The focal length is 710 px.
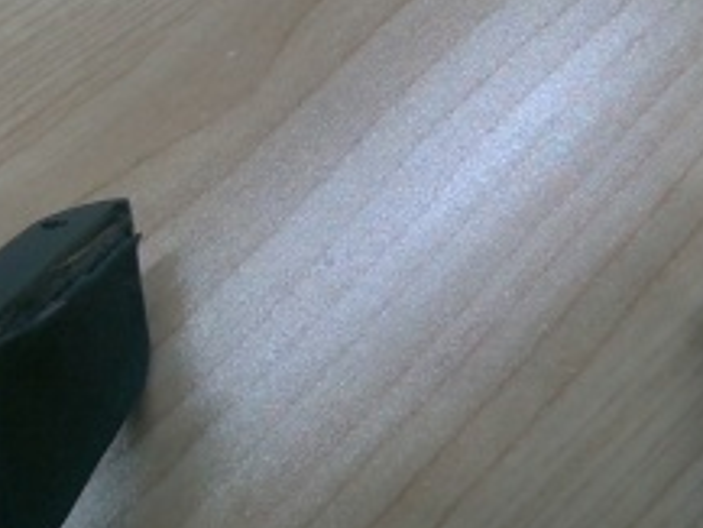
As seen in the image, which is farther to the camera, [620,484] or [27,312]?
[620,484]

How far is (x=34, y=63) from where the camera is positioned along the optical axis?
11.7cm

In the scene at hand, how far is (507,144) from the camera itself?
109mm

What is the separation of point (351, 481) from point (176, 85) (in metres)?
0.067

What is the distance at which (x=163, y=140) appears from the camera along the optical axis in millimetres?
111

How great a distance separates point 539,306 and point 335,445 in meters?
0.035

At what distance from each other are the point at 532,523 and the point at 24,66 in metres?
0.105

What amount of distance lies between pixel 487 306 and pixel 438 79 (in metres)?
0.038

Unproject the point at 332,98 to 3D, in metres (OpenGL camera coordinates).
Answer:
(-0.003, 0.026, -0.113)

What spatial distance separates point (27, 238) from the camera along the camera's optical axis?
0.081 m

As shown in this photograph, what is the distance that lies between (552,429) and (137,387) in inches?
2.25

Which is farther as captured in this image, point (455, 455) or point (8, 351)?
point (455, 455)

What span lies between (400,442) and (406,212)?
0.034 m

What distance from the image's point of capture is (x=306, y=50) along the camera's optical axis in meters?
0.116

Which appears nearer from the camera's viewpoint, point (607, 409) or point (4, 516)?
point (4, 516)

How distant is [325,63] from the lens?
0.115 metres

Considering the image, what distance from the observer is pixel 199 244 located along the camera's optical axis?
10.6 cm

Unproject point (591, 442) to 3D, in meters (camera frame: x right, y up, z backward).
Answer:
(0.033, -0.025, -0.095)

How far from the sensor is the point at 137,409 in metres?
0.099

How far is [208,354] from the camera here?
10.1 centimetres

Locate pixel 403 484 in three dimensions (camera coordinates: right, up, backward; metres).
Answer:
(0.007, -0.030, -0.095)
